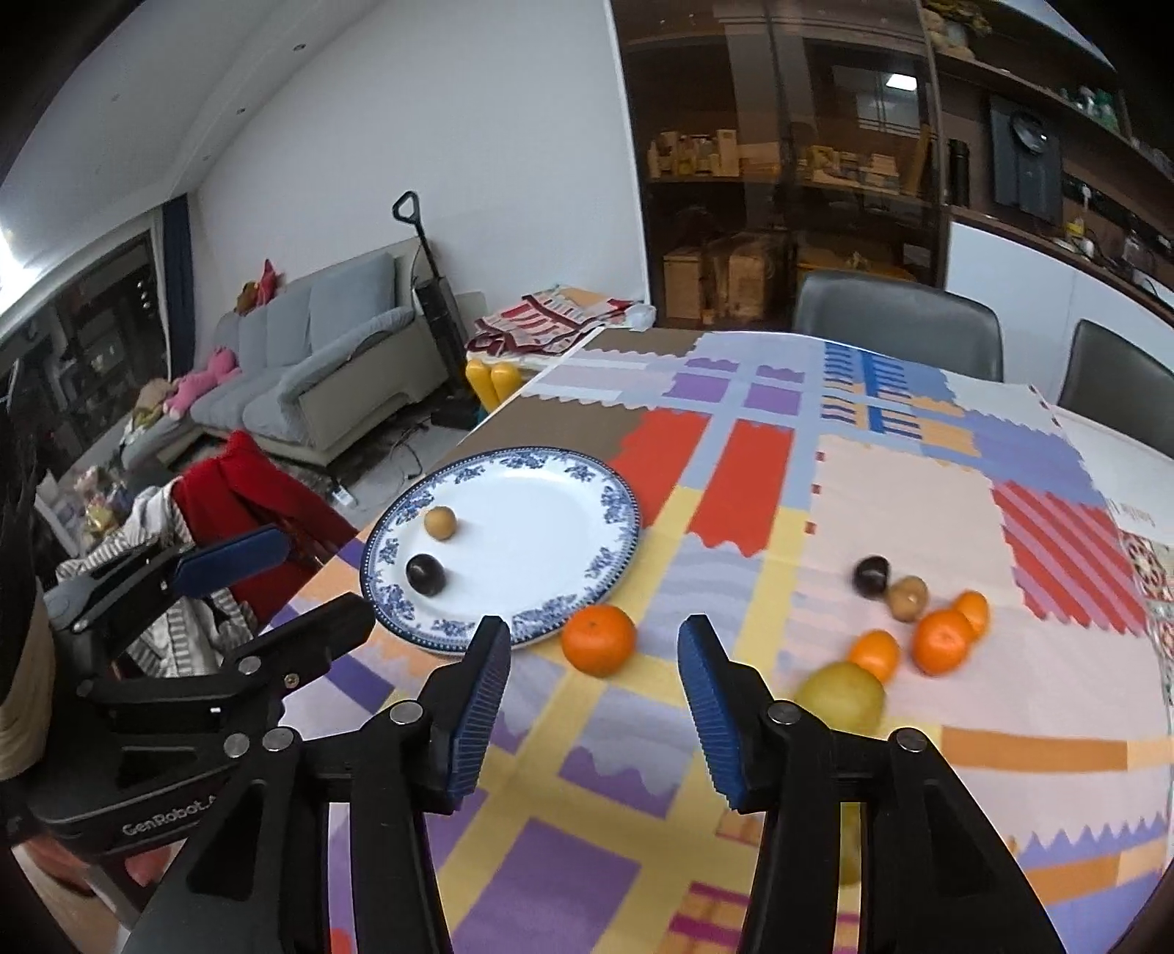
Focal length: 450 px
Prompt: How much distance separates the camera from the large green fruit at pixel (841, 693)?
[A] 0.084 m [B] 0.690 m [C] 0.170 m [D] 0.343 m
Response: C

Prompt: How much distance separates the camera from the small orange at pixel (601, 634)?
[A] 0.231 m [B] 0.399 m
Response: A

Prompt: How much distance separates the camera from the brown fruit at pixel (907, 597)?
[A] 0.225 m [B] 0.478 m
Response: A

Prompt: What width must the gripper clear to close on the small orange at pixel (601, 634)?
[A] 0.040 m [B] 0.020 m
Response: A

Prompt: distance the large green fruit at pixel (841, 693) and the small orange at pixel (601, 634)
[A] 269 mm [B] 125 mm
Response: B

